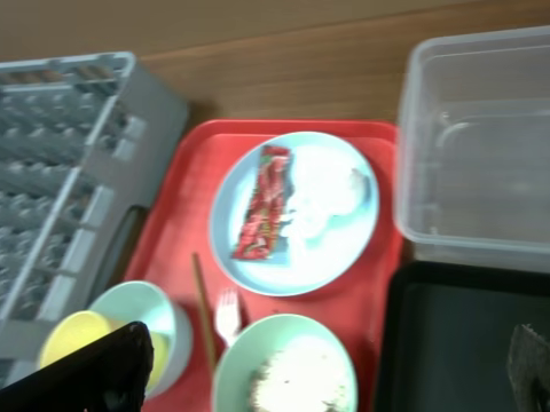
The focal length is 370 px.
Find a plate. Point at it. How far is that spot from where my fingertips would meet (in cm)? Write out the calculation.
Where the fingertips would meet: pixel (329, 341), depth ≈ 9.5 cm
Plate: pixel (276, 276), depth ≈ 37.7 cm
Forward = object depth - fingertip depth = 37.7 - 9.5 = 28.2 cm
Right of the fingertips ≈ -5.4 cm
Down from the fingertips ≈ 3.7 cm
Distance = √(forward² + right² + down²) = √(28.2² + (-5.4)² + 3.7²) = 28.9 cm
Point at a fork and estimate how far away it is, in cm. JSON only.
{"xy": [227, 322], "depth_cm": 36.6}
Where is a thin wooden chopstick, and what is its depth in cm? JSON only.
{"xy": [202, 299], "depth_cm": 38.8}
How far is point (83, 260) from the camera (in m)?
0.395
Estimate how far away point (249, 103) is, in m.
0.497
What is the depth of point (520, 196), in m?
0.342
